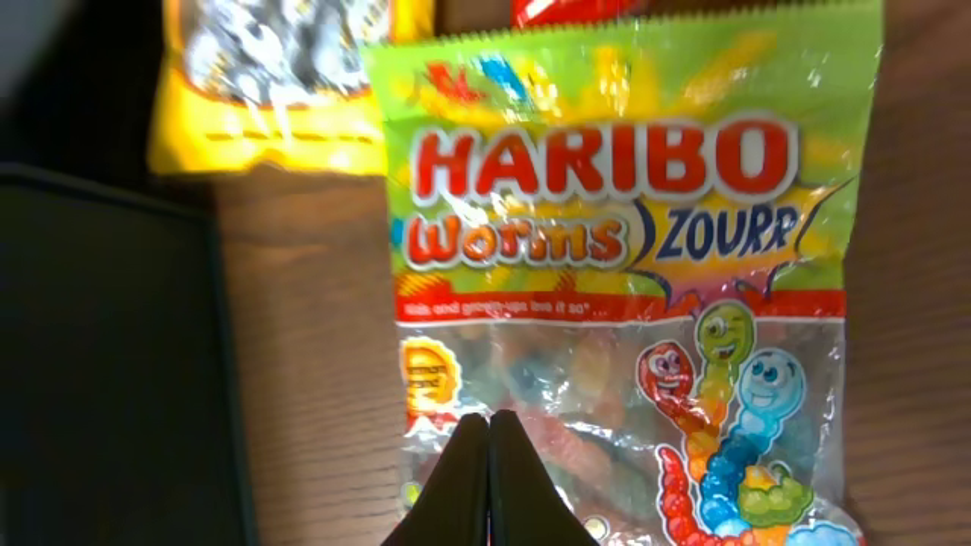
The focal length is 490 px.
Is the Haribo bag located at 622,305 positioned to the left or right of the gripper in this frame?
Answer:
It's right for the Haribo bag located at 622,305.
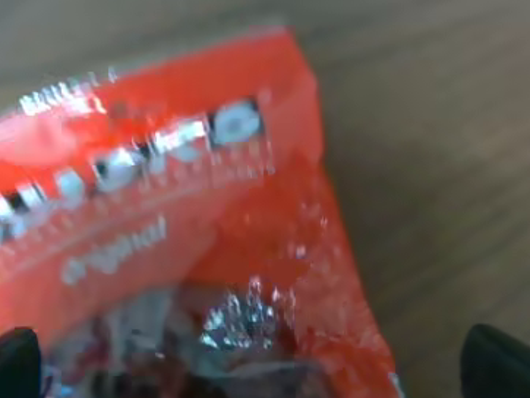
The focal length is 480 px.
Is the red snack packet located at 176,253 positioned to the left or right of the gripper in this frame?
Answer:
It's left for the red snack packet located at 176,253.
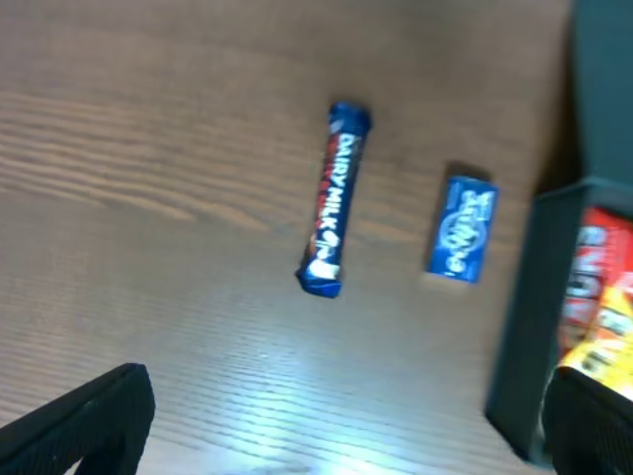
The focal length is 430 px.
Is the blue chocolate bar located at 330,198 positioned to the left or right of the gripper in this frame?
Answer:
It's left for the blue chocolate bar located at 330,198.
